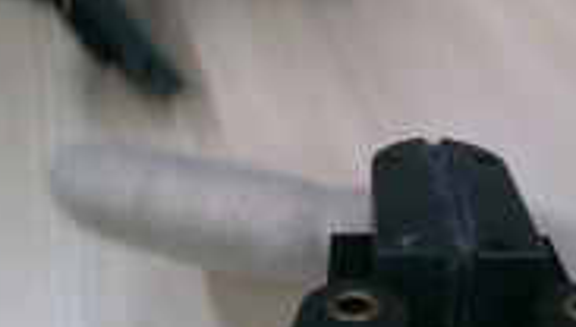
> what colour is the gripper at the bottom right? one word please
black
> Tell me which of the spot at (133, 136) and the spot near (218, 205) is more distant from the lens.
The spot at (133, 136)
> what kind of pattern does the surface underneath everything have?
it has a pale streaky wood grain look.
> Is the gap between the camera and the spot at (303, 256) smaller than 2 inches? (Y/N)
N
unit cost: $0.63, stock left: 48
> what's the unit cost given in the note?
$0.63
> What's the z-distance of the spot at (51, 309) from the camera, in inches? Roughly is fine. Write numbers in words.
Seven inches
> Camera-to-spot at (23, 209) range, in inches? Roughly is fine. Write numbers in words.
Eight inches
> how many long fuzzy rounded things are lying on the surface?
just one
